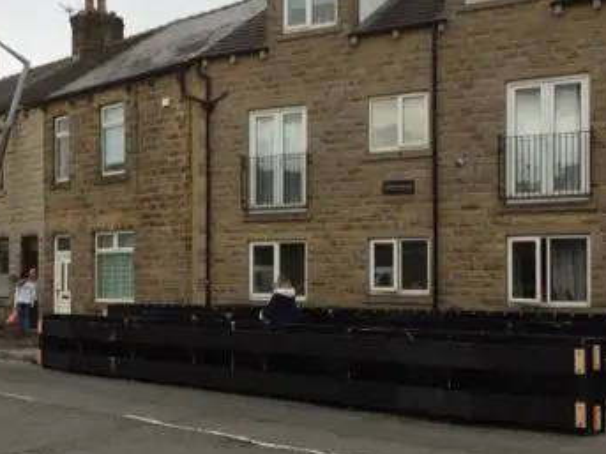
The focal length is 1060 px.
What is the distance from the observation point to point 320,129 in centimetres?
2108

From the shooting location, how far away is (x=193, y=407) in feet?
43.2

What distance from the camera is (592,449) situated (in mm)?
10399

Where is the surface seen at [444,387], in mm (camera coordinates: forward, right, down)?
(12182, 1580, 1808)

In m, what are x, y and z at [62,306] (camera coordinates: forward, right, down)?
(26.55, -6.07, 2.02)

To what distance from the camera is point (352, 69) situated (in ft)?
67.8

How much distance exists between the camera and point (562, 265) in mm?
18447

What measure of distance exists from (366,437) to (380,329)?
10.1 feet

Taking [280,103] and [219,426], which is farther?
[280,103]

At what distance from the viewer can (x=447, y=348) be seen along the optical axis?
12.1 m

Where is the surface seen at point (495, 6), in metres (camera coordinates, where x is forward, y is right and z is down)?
(19.01, 3.36, -3.88)

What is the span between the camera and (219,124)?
74.3 feet

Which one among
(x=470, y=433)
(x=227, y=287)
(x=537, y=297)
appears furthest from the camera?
(x=227, y=287)

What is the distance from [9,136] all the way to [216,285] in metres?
7.91

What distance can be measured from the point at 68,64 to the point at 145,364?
18.0 meters

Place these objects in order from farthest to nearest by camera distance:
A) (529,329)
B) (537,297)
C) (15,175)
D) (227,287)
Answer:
1. (15,175)
2. (227,287)
3. (537,297)
4. (529,329)

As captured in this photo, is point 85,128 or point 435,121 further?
point 85,128

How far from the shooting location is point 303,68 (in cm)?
2135

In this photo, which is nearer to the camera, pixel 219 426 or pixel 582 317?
pixel 219 426

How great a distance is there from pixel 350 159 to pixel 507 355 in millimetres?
9499

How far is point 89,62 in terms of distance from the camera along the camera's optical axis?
30.5 meters

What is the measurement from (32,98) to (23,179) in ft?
7.25

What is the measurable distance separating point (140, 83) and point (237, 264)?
5.25m
